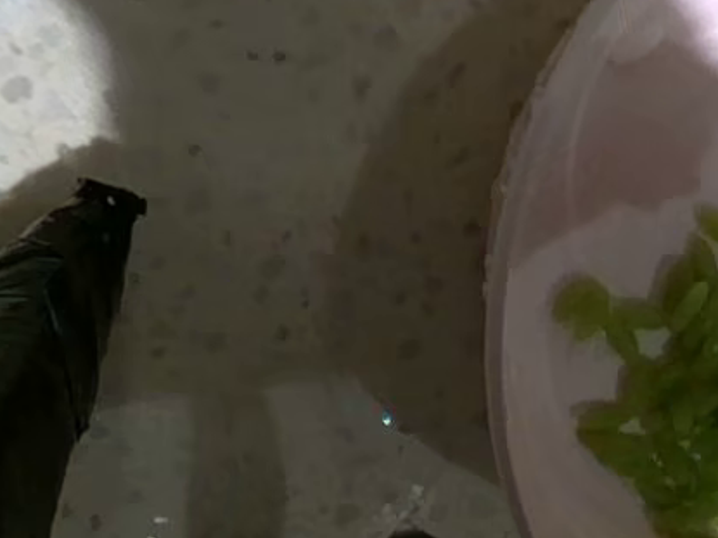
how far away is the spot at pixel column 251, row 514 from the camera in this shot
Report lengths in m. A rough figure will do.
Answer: Close to 0.17 m.
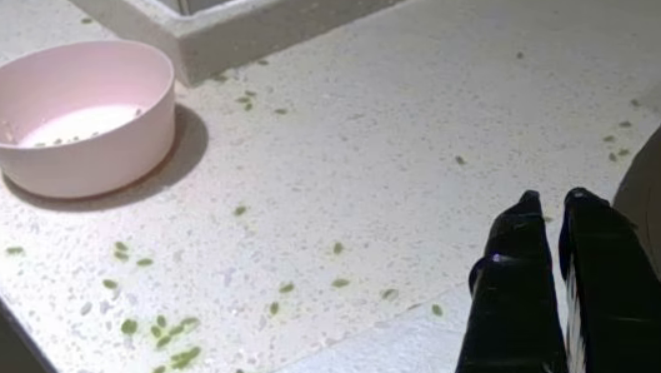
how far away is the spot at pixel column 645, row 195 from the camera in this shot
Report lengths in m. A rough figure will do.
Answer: Close to 0.18 m.
